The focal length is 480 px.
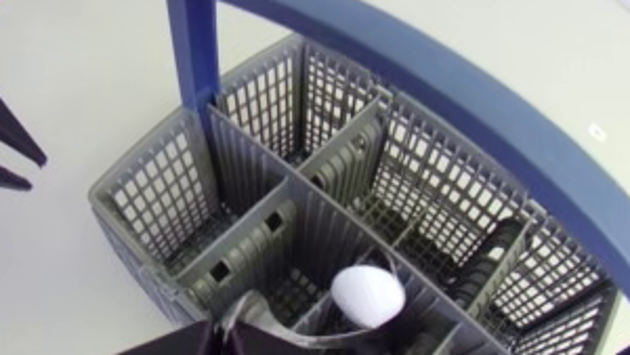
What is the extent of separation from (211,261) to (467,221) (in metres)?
0.145

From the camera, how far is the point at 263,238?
224 mm

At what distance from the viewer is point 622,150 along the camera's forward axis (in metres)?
0.389

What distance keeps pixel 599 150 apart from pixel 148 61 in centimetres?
42.3

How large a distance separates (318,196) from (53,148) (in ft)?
0.858

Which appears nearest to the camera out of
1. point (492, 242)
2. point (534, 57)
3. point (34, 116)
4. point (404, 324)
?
point (404, 324)

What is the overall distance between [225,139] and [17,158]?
233 millimetres

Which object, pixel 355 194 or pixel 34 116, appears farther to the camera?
pixel 34 116

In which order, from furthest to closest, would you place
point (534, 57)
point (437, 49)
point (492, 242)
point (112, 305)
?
point (534, 57) > point (112, 305) > point (492, 242) > point (437, 49)

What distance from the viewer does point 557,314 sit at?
231 mm

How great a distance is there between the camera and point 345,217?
20.6cm

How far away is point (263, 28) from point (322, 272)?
27.3 cm

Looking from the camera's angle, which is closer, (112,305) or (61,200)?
(112,305)

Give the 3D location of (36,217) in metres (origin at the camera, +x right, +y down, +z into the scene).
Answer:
(-0.211, 0.029, 0.320)

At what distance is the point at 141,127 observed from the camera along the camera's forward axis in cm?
36.9

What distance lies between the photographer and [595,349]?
0.581ft

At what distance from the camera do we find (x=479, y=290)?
0.671 ft

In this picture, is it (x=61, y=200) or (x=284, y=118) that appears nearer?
(x=284, y=118)

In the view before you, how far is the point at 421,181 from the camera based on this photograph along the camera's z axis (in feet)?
0.885

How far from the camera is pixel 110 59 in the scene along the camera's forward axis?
410mm

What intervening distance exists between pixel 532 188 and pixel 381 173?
0.594ft

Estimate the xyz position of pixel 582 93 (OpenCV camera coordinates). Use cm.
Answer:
(27.2, -8.6, 42.2)

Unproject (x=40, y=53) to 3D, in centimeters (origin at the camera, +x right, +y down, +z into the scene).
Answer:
(-27.1, -13.1, 41.5)
